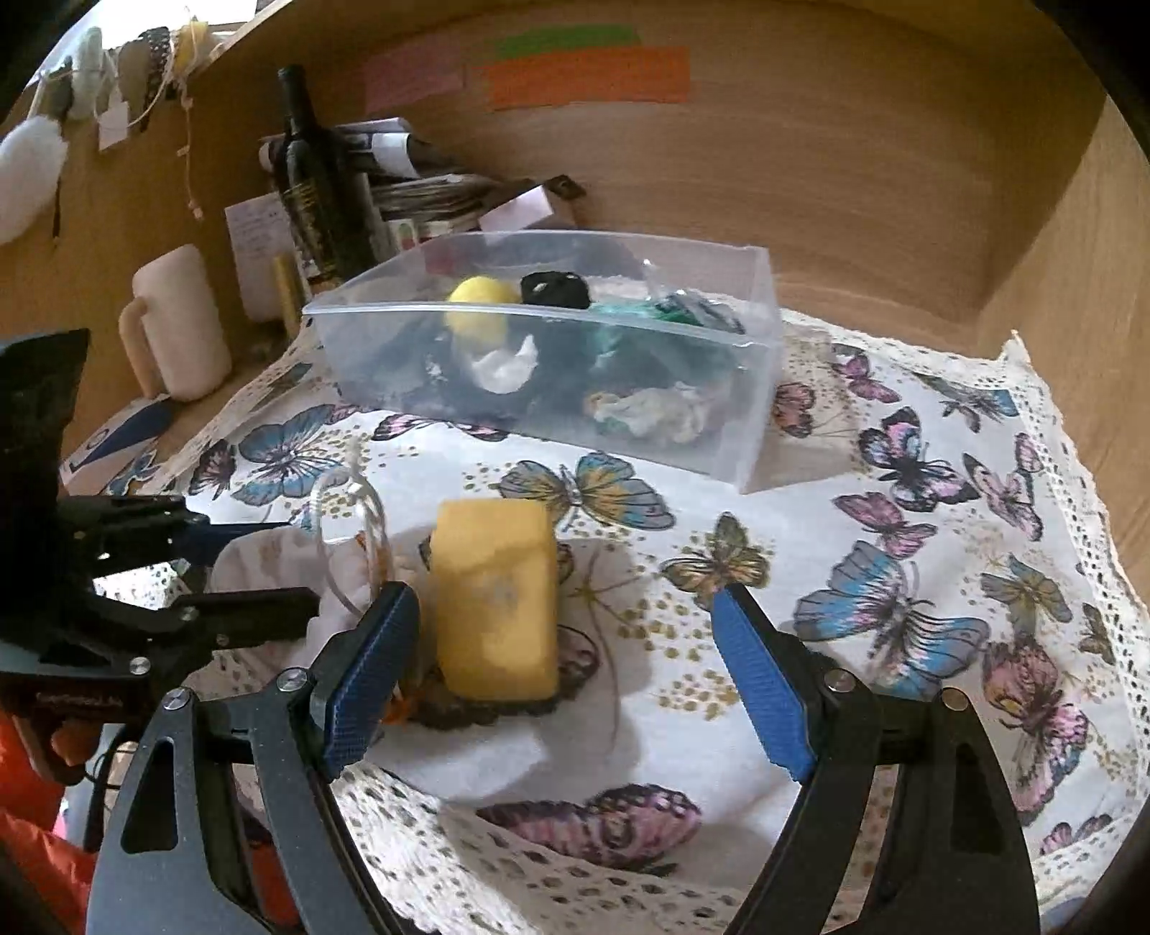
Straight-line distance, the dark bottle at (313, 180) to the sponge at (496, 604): 15 inches.
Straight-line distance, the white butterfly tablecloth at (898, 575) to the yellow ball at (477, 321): 8 inches.
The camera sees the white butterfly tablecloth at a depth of 5 inches.
